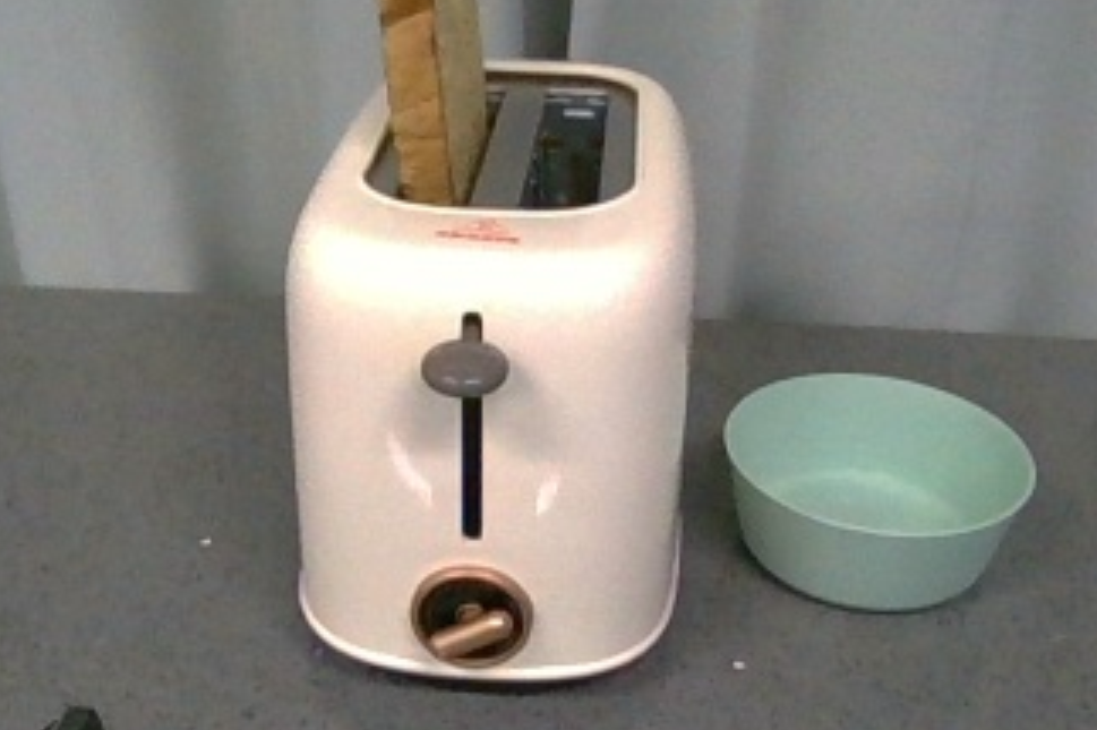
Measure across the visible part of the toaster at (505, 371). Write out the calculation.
True span ≈ 12.2 cm
Endpoints: (290, 371), (687, 371)
Apparent span = 687 - 290 = 397 px
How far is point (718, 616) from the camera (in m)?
0.513
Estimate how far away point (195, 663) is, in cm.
48.3
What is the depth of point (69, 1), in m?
0.657
